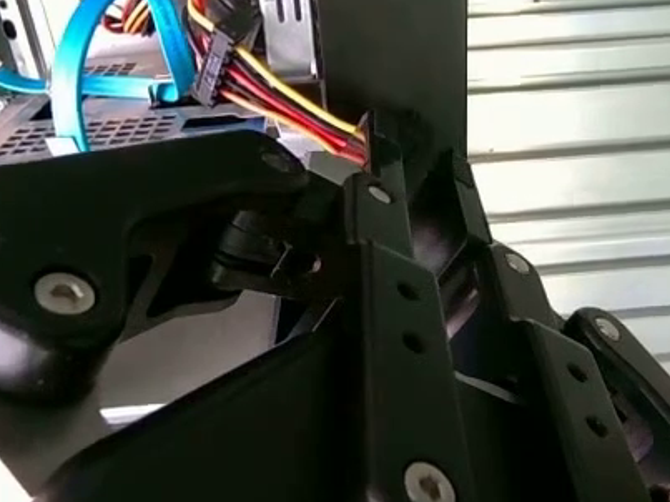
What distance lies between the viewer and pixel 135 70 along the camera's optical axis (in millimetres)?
271

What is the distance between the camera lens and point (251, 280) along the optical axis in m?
0.115

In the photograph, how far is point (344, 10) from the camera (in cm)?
14.9

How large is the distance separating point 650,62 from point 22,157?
300 mm

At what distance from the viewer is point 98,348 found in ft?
0.234

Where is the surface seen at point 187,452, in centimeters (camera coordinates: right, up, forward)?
(-1.5, -2.0, 6.7)

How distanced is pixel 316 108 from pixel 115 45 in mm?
192

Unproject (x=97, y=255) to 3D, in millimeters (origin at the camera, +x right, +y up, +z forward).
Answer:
(-28, 0, 78)

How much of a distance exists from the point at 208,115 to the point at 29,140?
60 millimetres

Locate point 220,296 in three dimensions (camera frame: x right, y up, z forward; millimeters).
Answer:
(-20, -8, 116)

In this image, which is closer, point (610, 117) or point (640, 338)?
point (610, 117)

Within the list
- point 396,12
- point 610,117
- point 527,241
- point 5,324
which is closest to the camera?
point 5,324

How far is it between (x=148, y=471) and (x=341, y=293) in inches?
1.68

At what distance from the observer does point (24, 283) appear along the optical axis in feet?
0.233

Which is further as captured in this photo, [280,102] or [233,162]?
[280,102]

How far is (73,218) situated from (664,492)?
94 millimetres

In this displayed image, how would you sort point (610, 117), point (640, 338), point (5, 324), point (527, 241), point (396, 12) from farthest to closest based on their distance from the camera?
point (640, 338), point (527, 241), point (610, 117), point (396, 12), point (5, 324)

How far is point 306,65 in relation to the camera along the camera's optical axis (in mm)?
160

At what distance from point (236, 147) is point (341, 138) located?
2.09 inches

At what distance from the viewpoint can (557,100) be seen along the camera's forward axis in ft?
1.124

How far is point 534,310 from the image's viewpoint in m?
0.114

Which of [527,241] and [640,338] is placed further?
[640,338]

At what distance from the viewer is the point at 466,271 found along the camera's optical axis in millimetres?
131
